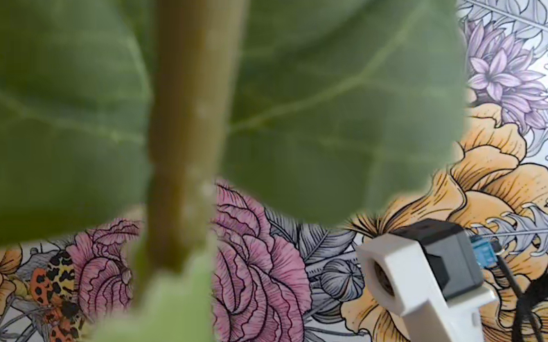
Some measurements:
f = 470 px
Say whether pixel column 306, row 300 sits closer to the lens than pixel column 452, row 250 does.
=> No
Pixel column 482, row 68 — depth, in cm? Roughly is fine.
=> About 60 cm.
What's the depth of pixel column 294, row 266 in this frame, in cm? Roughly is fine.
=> About 65 cm.
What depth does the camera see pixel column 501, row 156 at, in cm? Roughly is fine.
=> 62 cm, roughly.
